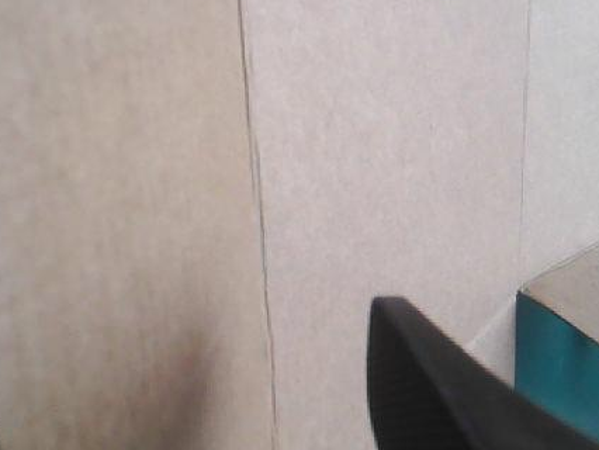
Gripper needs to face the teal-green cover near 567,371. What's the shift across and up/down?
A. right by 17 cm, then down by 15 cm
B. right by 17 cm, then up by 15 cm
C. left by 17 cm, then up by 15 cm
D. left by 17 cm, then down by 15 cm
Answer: A
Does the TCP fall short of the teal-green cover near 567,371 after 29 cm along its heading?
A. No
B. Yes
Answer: A
